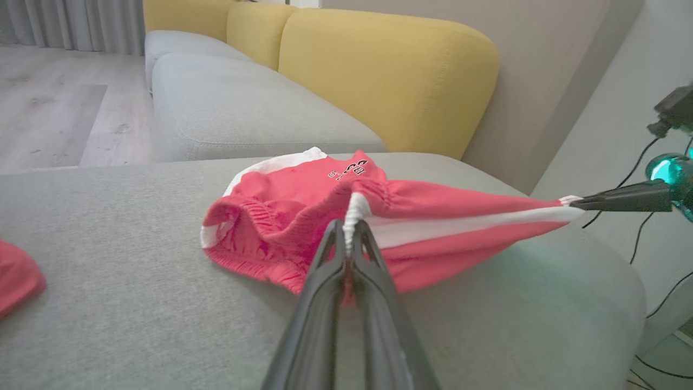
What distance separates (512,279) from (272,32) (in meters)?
1.714

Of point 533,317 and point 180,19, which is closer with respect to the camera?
point 533,317

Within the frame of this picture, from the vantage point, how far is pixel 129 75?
1.959 m

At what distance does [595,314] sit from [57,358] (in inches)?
18.03

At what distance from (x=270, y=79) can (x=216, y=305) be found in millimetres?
1053

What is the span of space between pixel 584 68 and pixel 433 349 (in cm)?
95.8

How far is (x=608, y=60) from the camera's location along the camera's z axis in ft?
2.562

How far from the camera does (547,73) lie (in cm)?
75.0

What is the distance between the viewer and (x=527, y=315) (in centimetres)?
24.7

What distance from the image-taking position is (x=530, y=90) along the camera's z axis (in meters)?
0.792

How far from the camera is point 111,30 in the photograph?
2.414 metres

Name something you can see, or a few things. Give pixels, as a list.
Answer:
- garment (303, 200)

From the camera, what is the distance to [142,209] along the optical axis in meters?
0.247

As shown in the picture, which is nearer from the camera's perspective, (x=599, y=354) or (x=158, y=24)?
(x=599, y=354)

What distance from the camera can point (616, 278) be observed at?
36.4 centimetres

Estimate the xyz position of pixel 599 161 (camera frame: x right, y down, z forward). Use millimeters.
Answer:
(870, -159, 872)

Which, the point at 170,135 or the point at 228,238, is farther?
the point at 170,135

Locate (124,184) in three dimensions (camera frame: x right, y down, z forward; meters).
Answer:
(-0.236, -0.024, 0.274)
